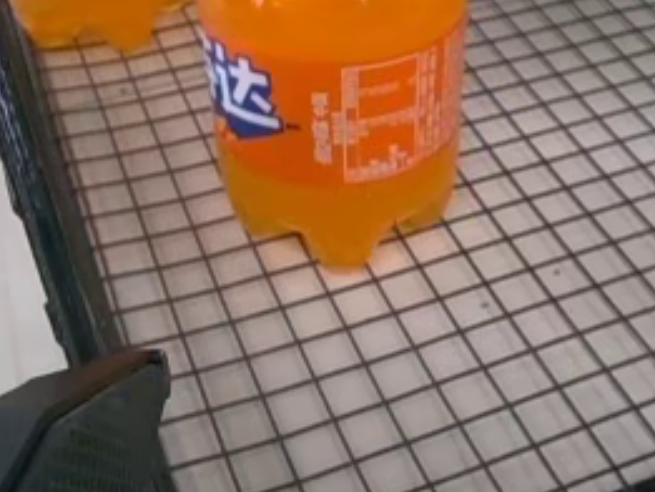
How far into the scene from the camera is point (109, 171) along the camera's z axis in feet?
0.944

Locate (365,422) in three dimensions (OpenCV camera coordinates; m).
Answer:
(0.009, 0.040, 0.223)

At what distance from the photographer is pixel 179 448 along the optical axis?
0.728 feet

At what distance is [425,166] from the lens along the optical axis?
0.237 metres

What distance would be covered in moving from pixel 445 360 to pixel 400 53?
0.238 ft

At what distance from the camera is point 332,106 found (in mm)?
216

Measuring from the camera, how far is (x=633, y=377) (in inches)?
8.88

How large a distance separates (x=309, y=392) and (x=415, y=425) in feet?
0.085

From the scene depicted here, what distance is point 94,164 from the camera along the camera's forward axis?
0.291m

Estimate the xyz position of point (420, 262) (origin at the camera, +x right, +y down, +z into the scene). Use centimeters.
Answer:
(2.4, 0.4, 25.8)

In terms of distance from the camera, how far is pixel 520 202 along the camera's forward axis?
0.272 meters

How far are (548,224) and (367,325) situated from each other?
0.059 m

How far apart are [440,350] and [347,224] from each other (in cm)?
3.8

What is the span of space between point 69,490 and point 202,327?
167 millimetres

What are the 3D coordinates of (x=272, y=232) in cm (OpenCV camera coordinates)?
(-1.4, -0.3, 25.8)

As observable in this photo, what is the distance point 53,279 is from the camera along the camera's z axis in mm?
117

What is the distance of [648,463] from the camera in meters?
0.208
